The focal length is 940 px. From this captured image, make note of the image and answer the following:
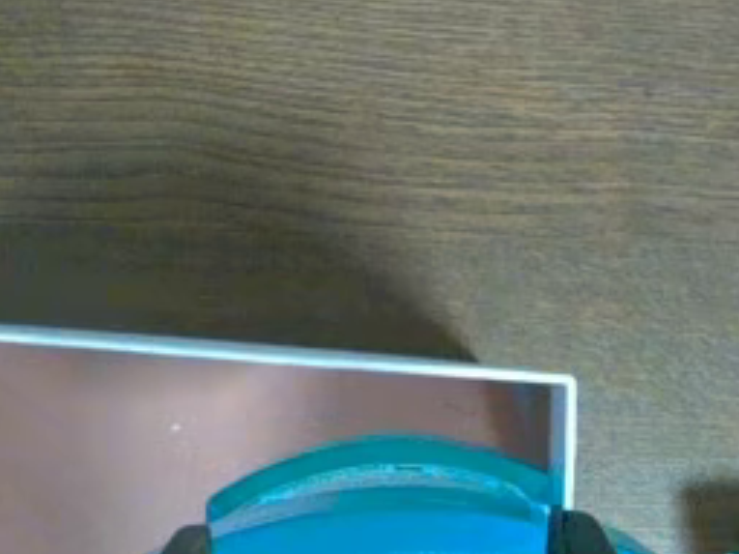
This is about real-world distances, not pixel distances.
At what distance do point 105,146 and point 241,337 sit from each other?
76mm

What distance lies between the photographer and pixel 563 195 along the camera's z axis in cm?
31.6

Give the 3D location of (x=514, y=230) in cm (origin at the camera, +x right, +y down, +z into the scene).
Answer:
(4.8, -1.6, 31.4)

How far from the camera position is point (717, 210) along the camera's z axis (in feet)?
1.056

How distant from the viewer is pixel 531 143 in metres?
0.316

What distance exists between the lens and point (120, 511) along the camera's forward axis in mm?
295

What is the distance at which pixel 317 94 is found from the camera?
309 mm

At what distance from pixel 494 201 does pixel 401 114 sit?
0.138 ft

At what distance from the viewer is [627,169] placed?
1.047ft

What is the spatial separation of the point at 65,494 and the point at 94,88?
0.130 m

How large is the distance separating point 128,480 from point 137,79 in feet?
0.421

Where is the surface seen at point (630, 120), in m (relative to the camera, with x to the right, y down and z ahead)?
(0.088, -0.053, 0.320)

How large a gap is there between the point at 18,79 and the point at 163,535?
15.3cm

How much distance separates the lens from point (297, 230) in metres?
0.306

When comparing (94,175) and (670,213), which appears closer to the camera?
(94,175)

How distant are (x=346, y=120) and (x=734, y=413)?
16.1 centimetres

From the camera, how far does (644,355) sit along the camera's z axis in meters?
0.316

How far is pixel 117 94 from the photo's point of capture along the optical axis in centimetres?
30.2

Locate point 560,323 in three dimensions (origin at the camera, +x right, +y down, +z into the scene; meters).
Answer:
(0.063, 0.015, 0.314)
